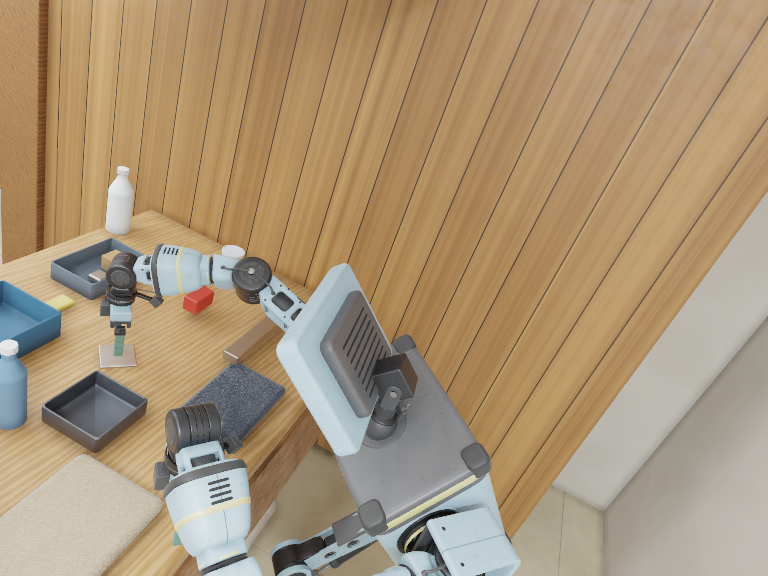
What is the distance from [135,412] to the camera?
128.6 centimetres

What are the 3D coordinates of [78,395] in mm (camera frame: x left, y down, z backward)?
(736, 259, -1316)

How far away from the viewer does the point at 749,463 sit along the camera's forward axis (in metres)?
1.733

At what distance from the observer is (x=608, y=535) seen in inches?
96.46

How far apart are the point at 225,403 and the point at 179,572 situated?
39.9cm

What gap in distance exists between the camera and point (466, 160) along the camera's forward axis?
65.82 inches

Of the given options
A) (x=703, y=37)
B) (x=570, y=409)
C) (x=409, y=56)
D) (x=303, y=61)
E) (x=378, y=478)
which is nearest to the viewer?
(x=378, y=478)

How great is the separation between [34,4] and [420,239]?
160.3 centimetres

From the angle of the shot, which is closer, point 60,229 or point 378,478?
point 378,478

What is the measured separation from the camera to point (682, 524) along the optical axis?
6.333 ft

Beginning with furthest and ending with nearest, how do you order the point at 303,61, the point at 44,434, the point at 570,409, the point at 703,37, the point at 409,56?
the point at 570,409, the point at 303,61, the point at 409,56, the point at 703,37, the point at 44,434

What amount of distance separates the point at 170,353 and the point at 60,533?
59.3 centimetres

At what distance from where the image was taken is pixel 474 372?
195.2 centimetres

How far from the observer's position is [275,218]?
1.985 meters

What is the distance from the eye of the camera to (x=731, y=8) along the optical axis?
131.7 cm

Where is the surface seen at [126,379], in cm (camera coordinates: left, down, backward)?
(66.7, 23.7, -141.5)

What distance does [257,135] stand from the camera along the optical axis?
1880 mm

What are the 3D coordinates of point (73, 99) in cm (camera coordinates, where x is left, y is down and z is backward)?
(118.6, -72.0, -208.7)

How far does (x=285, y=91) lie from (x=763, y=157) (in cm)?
138.8

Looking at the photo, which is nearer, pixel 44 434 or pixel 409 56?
pixel 44 434

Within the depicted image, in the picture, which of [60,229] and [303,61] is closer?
[303,61]

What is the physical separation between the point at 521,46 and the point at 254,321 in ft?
3.774

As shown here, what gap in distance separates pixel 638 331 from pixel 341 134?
1.127 m
